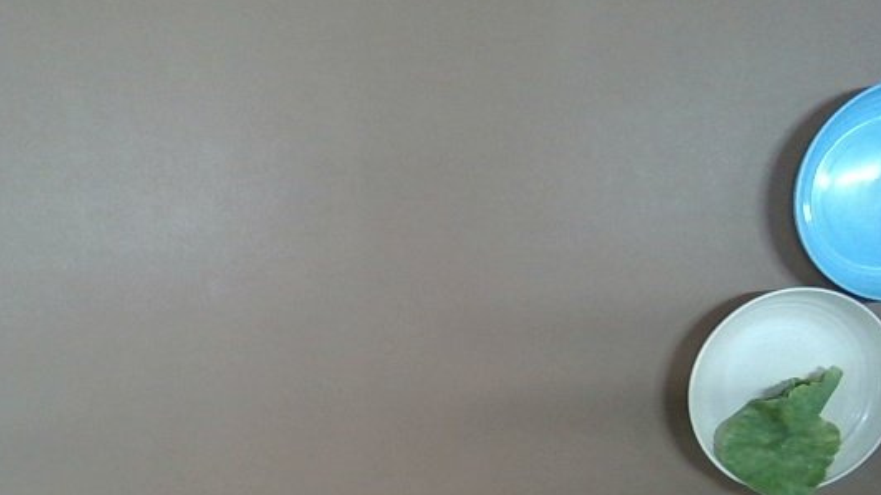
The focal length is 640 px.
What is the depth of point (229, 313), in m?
0.62
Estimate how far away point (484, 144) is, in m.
0.60
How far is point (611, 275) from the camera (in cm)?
61.1
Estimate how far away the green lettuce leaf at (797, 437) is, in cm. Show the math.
Actual size ≈ 9.7 cm
Edge pixels: (766, 397), (826, 474)
Size in the image = sqrt((826 - 766)^2 + (474 - 397)^2) = 98 px
Distance = focal length * actual size / size in the image = 640 * 9.7 / 98 = 63.3 cm
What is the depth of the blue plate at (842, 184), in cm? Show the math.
Actual size ≈ 16.1 cm
Edge pixels: (841, 106), (841, 287)
Size in the image = 287 - 106 = 181 px
Distance = focal length * actual size / size in the image = 640 * 16.1 / 181 = 56.9 cm
